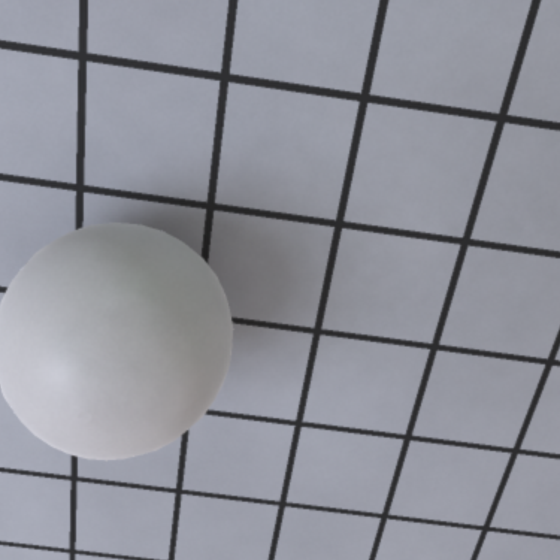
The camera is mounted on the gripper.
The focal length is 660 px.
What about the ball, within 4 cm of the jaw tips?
No
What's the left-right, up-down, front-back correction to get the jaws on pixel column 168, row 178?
3.3 cm left, 1.8 cm up and 9.2 cm forward, gripper frame.
